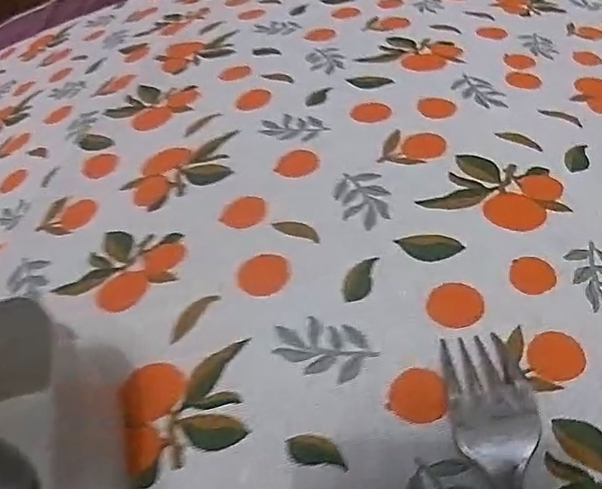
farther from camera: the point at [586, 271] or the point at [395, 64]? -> point at [395, 64]
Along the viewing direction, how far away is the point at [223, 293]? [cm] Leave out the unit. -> 22.3
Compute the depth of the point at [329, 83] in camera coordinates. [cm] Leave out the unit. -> 32.1
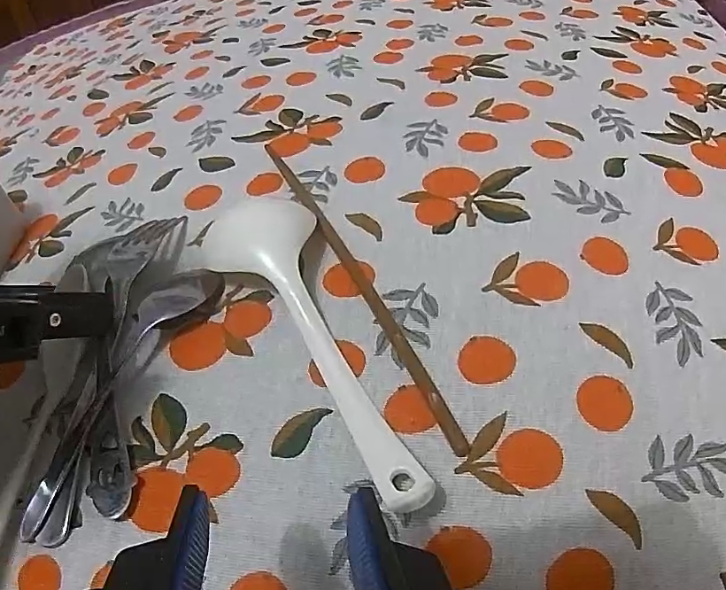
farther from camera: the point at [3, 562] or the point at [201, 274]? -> point at [201, 274]
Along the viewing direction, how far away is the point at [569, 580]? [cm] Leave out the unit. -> 13.7
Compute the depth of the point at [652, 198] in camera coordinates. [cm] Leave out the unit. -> 23.6
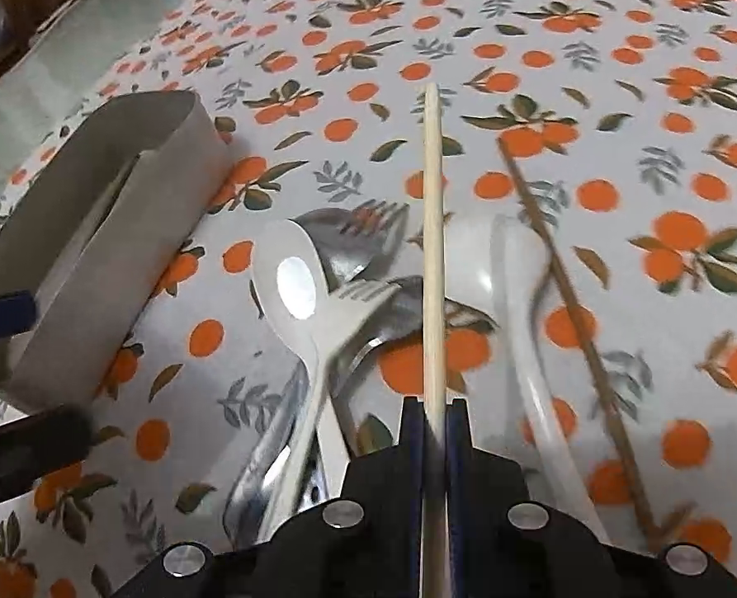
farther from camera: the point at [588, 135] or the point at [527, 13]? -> point at [527, 13]
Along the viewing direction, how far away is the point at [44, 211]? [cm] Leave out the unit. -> 30.3
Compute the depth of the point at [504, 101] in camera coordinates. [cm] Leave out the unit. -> 28.1
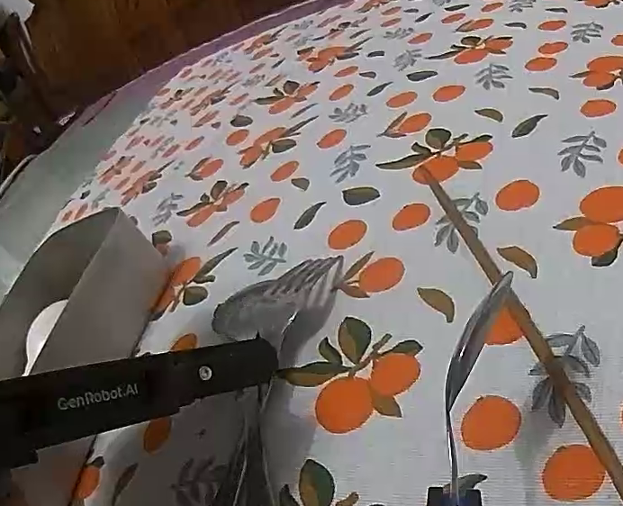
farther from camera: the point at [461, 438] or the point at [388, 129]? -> point at [388, 129]
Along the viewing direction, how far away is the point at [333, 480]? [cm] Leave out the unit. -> 18.7
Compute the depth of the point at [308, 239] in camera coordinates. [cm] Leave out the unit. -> 30.0
